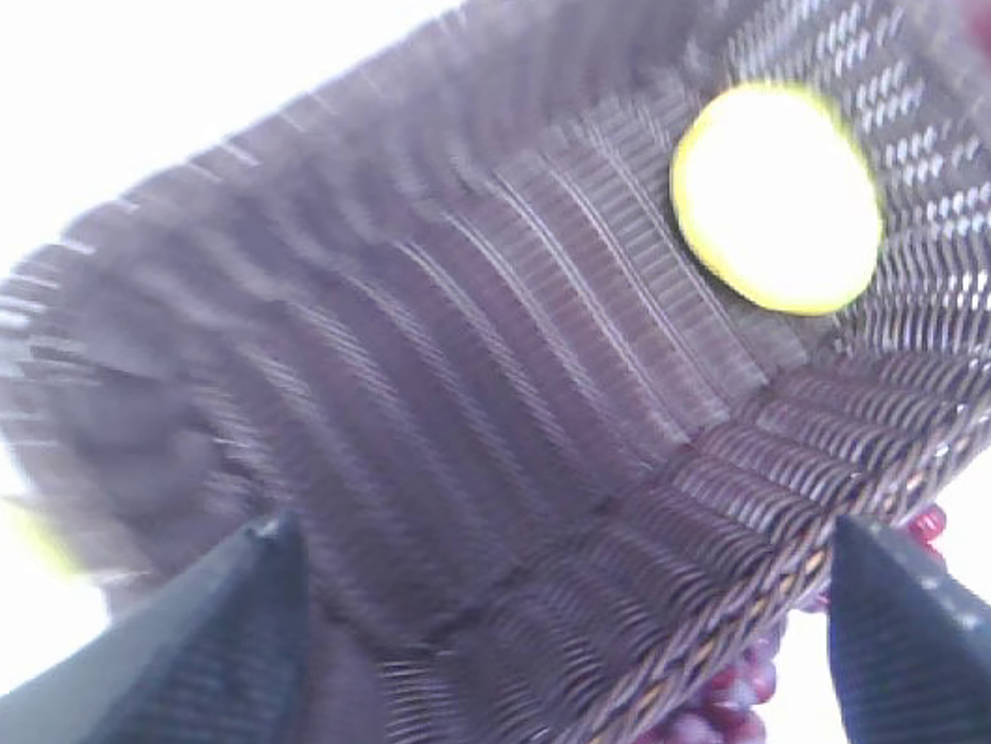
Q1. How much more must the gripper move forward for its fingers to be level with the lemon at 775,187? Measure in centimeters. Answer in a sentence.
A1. Along the gripper's pointing direction, the lemon at 775,187 lies ahead of the fingertips by 28.0 cm.

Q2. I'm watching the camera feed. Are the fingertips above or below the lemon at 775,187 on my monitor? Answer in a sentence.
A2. In the image, the fingertips are below the lemon at 775,187.

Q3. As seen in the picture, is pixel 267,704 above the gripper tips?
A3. No.

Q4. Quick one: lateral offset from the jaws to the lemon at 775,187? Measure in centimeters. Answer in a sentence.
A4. With respect to the gripper tips, the lateral displacement of the lemon at 775,187 is 9.1 cm right.

